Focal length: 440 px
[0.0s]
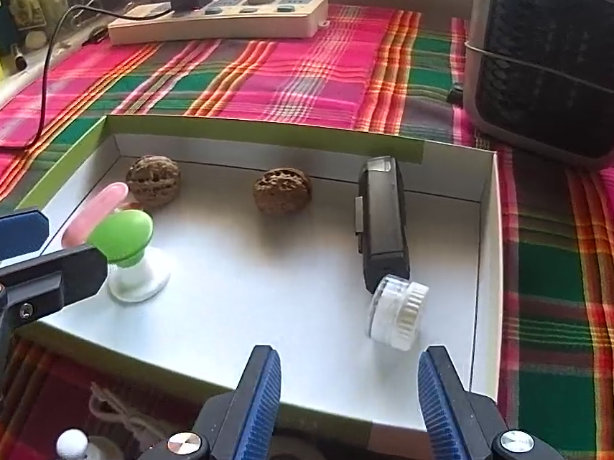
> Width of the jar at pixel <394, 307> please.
1.9 cm
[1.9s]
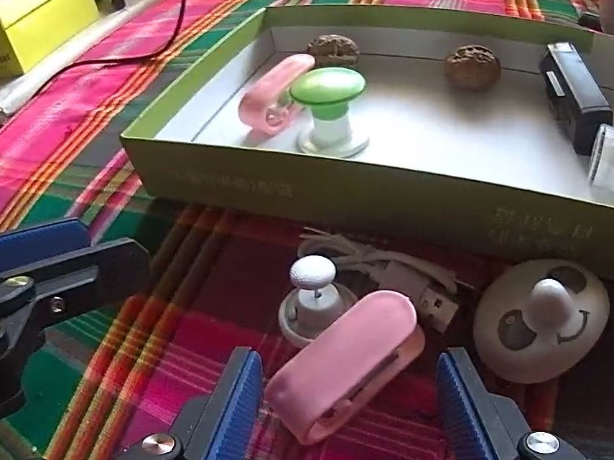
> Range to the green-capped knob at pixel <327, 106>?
17.5 cm
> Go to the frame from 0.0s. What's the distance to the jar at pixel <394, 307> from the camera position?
16.5 cm
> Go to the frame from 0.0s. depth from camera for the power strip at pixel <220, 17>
39.7 cm
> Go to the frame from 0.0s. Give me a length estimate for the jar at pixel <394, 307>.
2.6 cm
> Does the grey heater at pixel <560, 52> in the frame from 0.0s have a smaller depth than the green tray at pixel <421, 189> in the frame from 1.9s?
No
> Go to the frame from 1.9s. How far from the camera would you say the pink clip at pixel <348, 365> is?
11.1 cm
